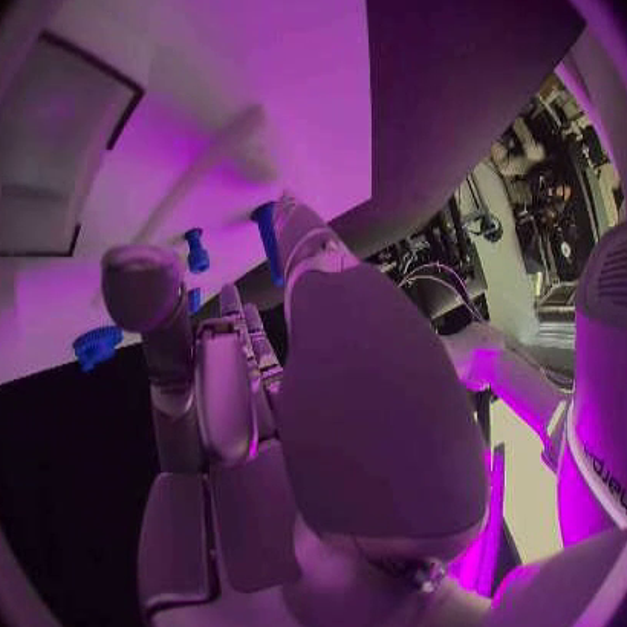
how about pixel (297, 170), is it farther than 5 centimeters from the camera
Yes
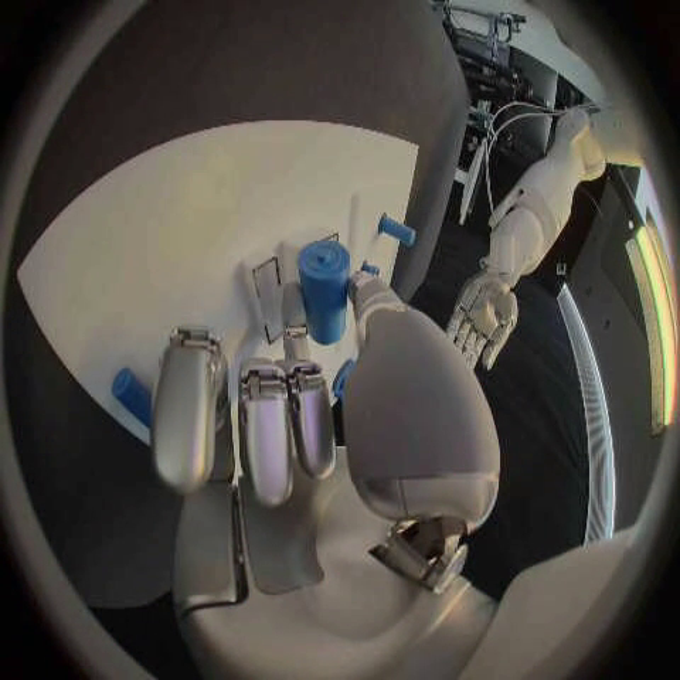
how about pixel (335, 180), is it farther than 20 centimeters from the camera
No
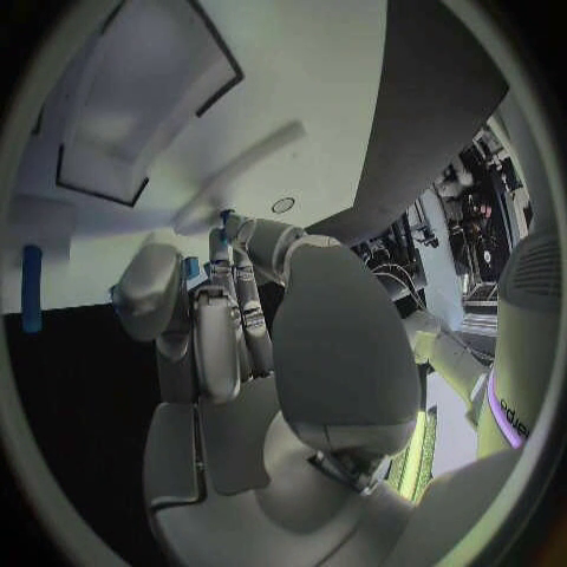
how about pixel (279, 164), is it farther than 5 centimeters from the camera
Yes
